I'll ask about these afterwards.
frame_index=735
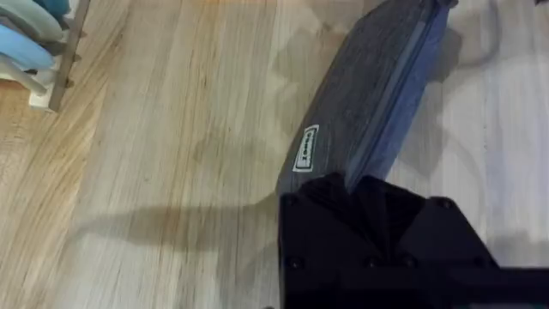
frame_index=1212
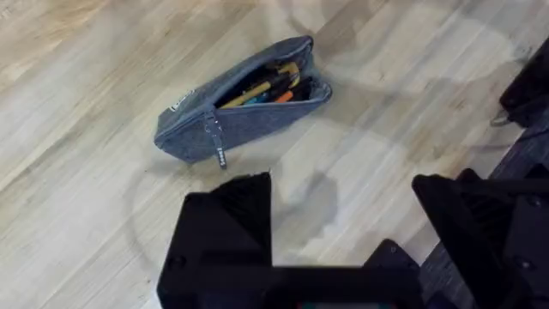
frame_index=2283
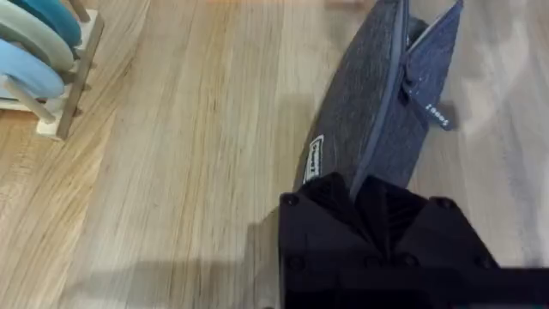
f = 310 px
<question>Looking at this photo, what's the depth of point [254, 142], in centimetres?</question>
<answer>about 27.7 cm</answer>
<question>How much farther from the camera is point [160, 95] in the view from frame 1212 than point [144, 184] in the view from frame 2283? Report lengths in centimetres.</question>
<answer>17.7 cm</answer>
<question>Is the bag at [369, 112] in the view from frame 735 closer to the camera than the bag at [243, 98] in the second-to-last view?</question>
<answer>yes</answer>
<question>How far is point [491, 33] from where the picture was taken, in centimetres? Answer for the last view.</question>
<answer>about 36.4 cm</answer>
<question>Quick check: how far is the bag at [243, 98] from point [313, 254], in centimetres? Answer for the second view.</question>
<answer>about 24.1 cm</answer>
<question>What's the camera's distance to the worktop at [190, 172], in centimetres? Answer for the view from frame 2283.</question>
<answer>about 26.1 cm</answer>
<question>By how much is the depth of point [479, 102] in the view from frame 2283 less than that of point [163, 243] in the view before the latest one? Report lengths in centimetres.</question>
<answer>9.2 cm</answer>
